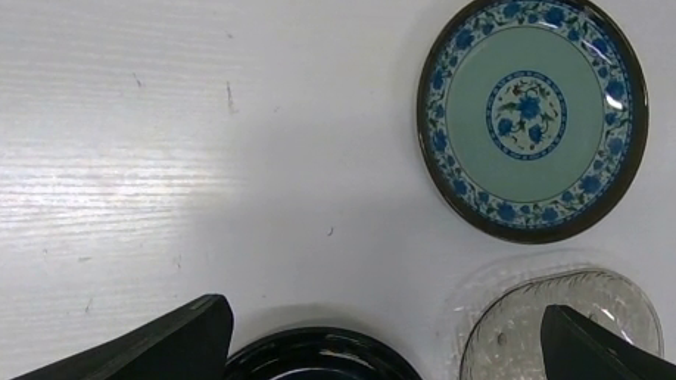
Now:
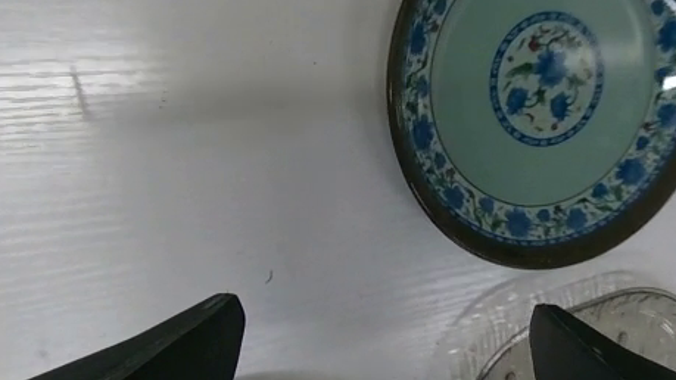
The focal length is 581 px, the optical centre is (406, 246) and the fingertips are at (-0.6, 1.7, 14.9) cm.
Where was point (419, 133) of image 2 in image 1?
[437, 140]
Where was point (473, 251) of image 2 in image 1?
[473, 225]
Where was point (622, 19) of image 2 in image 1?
[578, 79]
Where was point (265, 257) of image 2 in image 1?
[328, 218]
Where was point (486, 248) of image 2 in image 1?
[482, 225]
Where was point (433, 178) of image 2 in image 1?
[446, 171]
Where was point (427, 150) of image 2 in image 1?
[442, 153]
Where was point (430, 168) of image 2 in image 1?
[444, 164]
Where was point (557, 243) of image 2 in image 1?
[535, 229]
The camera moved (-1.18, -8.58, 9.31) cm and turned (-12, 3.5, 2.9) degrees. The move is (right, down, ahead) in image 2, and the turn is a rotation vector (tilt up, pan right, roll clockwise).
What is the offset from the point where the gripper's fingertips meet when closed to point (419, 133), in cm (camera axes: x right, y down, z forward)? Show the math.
Same point in image 1: (437, 140)
Lens distortion: small
Without the rotation = (437, 140) rotated by (12, -3.5, -2.9) degrees = (393, 7)
Disparity in y = 7 - 133 = -126 px
Pixels from centre = 7 - 246 = -239 px
Depth = (focal length · move down - pixels from centre · move ahead) / disparity = (581 · (-8.58) - (-239) · 9.31) / (-126) = (-4984.98 - (-2225.09)) / (-126) = -2759.89 / (-126) = 21.9 cm
Right of the camera = (x - centre x) · depth / focal length = (419 - 406) · 21.9 / 581 = 0.5 cm
Down from the camera = (y - centre y) · depth / focal length = (133 - 246) · 21.9 / 581 = -4.3 cm
Offset = (right, down, depth) - fingertips = (0.5, -4.3, 21.9) - (-0.6, 1.7, 14.9) = (1.1, -6.0, 7.0) cm
Would the fingertips close on that exact spot? no
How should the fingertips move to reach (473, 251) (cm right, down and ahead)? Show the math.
Same point in image 1: (473, 225)
Lens distortion: small
Without the rotation = (473, 225) rotated by (12, -3.5, -2.9) degrees = (434, 98)
Disparity in y = 98 - 251 = -153 px
Pixels from centre = 98 - 246 = -148 px
Depth = (focal length · move down - pixels from centre · move ahead) / disparity = (581 · (-8.58) - (-148) · 9.31) / (-153) = (-4984.98 - (-1377.88)) / (-153) = -3607.1 / (-153) = 23.6 cm
Right of the camera = (x - centre x) · depth / focal length = (473 - 406) · 23.6 / 581 = 2.7 cm
Down from the camera = (y - centre y) · depth / focal length = (251 - 246) · 23.6 / 581 = 0.2 cm
Offset = (right, down, depth) - fingertips = (2.7, 0.2, 23.6) - (-0.6, 1.7, 14.9) = (3.3, -1.5, 8.7) cm
Would the fingertips close on that exact spot? no
